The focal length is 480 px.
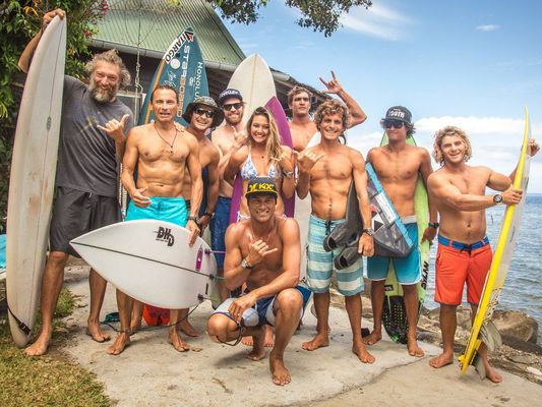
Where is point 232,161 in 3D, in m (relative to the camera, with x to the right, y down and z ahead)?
(-0.29, -0.31, 3.59)

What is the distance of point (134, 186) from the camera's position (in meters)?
3.26

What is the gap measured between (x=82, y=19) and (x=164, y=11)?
3427 millimetres

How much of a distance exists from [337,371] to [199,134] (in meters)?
2.06

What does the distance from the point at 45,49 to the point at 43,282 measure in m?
1.51

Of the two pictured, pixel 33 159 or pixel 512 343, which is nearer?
pixel 33 159

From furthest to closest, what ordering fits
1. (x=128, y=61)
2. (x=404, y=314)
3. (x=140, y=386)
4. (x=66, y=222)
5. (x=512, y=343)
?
(x=128, y=61), (x=512, y=343), (x=404, y=314), (x=66, y=222), (x=140, y=386)

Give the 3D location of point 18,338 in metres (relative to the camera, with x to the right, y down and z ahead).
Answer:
(-1.62, 0.86, 3.09)

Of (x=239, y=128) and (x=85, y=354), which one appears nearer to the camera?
(x=85, y=354)

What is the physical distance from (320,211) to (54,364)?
2.01 meters

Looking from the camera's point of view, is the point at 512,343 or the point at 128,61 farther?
the point at 128,61

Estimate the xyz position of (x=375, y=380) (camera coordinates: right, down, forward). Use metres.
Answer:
(0.66, 1.11, 3.03)

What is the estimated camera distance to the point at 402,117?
3.74 m

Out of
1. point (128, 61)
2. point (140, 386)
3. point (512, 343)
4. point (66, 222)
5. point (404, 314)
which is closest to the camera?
point (140, 386)

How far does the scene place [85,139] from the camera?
329 cm

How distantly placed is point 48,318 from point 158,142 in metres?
1.37

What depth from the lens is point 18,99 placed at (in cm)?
543

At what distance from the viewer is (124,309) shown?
10.9 feet

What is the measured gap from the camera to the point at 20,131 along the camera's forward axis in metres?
2.99

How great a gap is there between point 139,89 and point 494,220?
61.6m

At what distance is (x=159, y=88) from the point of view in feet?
10.8

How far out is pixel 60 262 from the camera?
3220mm

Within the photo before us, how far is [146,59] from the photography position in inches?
287
